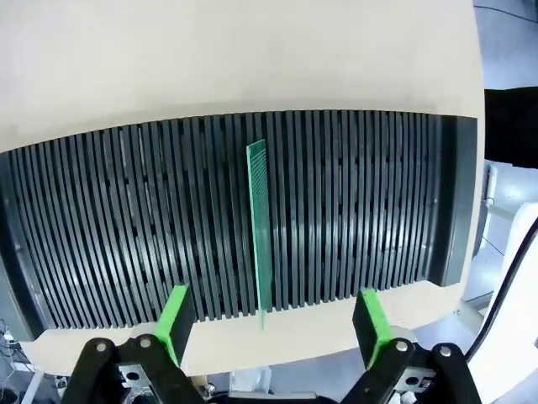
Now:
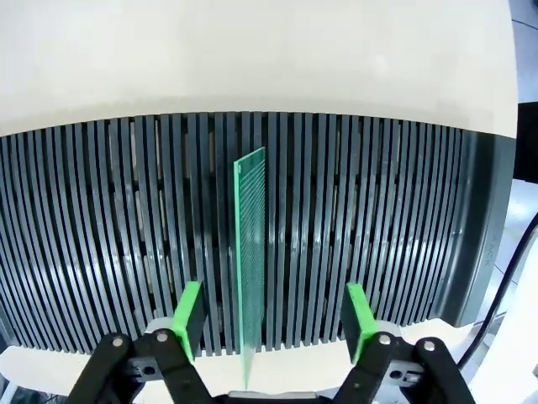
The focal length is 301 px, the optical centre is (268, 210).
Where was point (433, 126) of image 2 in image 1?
[401, 113]
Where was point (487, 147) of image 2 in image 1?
[451, 127]
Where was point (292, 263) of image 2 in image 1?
[292, 234]
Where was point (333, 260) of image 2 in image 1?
[326, 230]
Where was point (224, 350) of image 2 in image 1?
[240, 313]
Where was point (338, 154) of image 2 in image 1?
[323, 141]
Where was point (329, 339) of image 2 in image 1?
[329, 299]
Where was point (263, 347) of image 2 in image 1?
[273, 308]
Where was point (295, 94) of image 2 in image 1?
[285, 96]
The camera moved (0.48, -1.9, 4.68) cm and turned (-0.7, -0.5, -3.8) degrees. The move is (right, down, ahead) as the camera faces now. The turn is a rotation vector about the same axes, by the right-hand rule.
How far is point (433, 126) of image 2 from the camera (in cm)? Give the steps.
Match in image 1: (401, 113)
Lens distortion: too large to triangulate
Depth by eye ~ 19.7 cm
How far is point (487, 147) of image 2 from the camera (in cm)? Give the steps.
Match in image 1: (451, 127)
Lens distortion: too large to triangulate
Depth by eye ~ 19.2 cm
